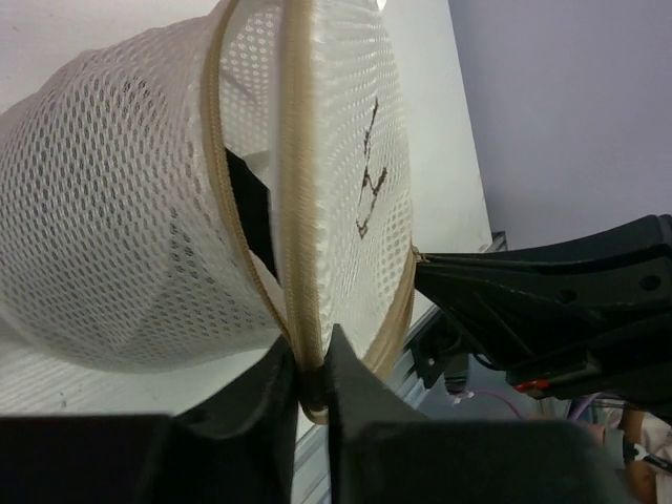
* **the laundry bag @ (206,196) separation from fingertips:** 6 cm
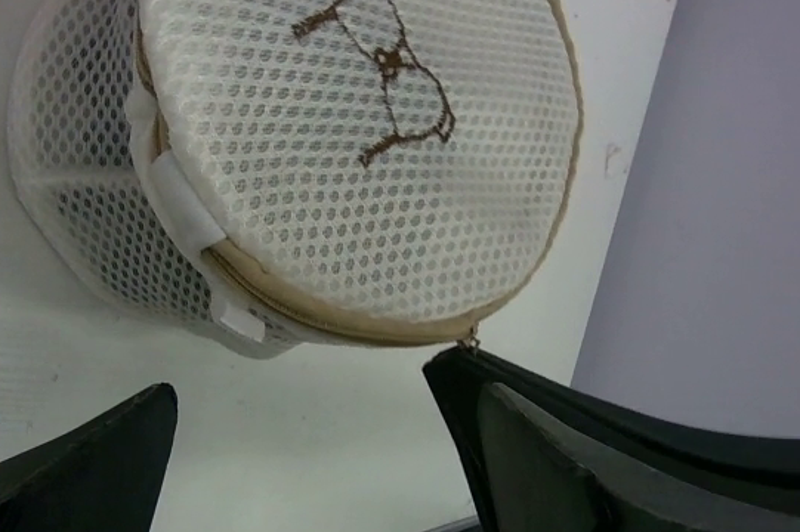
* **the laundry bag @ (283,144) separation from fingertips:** 6 cm
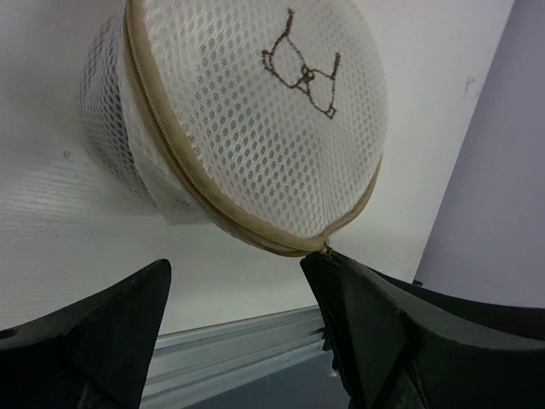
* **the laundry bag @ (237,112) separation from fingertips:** 6 cm
